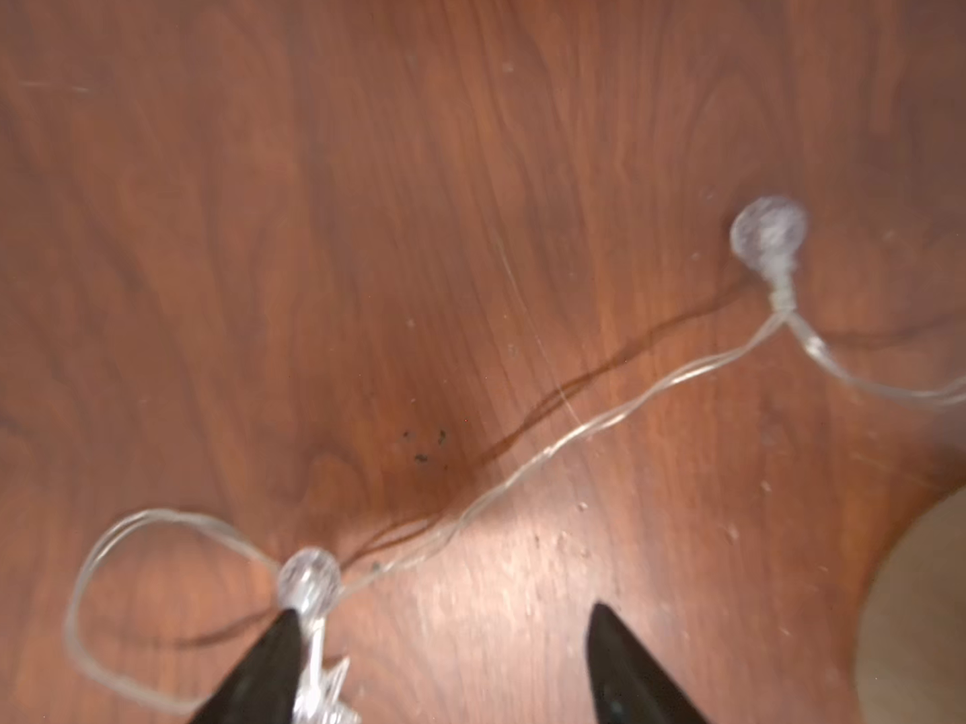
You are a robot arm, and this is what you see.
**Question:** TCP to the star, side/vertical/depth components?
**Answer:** 3.8 cm left, 6.1 cm down, 1.4 cm forward

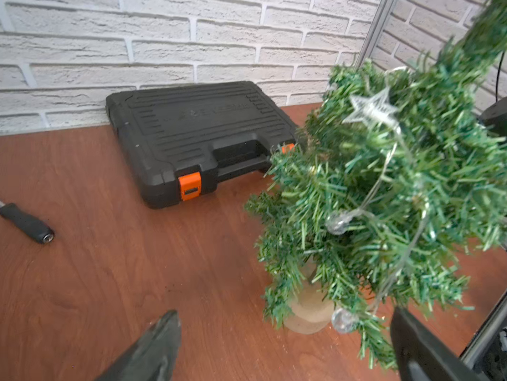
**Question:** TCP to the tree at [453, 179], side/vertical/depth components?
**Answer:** 10.4 cm right, 2.0 cm up, 7.2 cm forward

